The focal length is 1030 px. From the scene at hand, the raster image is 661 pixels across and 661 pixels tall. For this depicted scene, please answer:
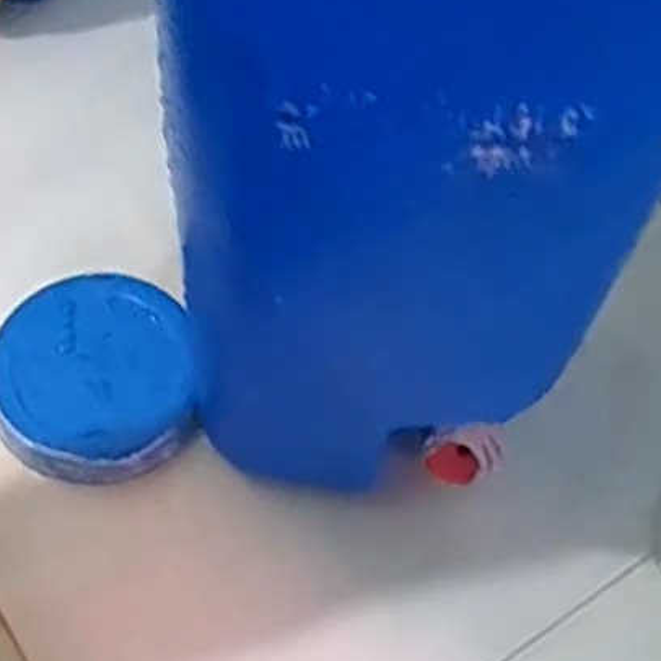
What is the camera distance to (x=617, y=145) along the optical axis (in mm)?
346

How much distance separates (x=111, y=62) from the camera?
683mm

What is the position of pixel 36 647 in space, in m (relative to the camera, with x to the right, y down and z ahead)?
(-0.169, 0.183, 0.566)

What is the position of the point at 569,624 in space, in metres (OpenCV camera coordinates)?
(0.119, 0.149, 0.528)

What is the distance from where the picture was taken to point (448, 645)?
1.697ft

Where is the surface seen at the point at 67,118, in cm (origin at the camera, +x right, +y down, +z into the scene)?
(-17.3, -13.9, 66.8)

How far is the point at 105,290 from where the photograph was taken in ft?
1.92

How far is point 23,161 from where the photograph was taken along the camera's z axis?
0.65 meters

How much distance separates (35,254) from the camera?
0.63 metres

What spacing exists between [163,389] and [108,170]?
170 mm

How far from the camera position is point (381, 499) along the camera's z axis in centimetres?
56.5

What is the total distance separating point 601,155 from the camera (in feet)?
1.15

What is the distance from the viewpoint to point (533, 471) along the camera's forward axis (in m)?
0.57
